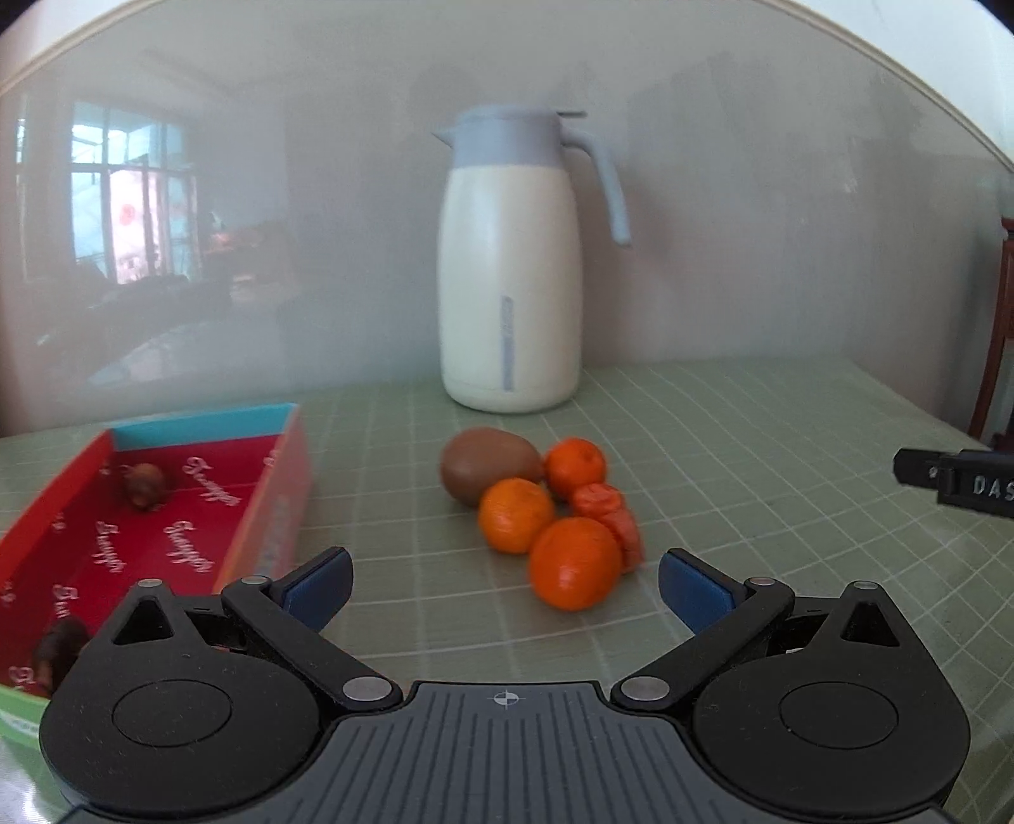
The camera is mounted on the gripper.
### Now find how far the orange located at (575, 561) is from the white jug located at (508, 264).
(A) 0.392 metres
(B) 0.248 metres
B

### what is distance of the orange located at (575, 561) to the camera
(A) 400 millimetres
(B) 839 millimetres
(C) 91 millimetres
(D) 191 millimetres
D

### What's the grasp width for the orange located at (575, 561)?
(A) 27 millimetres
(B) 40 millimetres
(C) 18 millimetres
B

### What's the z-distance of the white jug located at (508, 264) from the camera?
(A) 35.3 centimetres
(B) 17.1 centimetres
A

